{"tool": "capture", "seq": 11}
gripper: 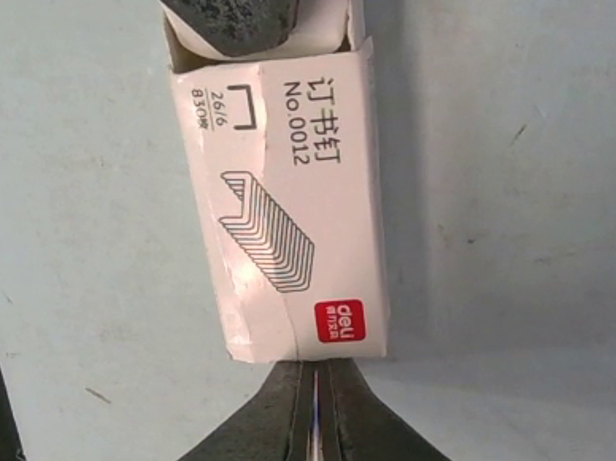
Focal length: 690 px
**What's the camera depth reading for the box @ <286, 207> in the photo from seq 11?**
~4.4 in.

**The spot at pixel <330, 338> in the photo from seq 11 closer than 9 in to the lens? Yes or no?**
Yes.

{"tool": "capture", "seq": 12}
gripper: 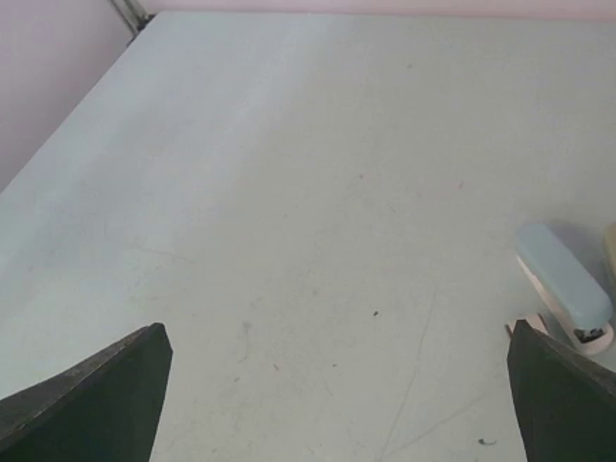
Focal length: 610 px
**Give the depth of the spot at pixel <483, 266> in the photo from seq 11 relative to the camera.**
~5.2 in.

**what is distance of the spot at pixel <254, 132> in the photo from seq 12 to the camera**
~28.5 in.

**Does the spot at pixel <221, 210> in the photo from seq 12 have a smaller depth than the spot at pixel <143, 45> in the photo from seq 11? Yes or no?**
No.

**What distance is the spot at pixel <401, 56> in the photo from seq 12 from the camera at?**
~27.7 in.

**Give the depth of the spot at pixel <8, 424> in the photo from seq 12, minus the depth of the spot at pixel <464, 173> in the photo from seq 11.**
-1.5 in.

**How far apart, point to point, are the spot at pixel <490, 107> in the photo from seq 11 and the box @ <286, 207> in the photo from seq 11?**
~1.5 in.

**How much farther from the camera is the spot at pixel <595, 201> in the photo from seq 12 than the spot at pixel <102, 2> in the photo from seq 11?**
14.7 in.

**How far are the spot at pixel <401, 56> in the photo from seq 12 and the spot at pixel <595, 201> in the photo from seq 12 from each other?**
~12.0 in.

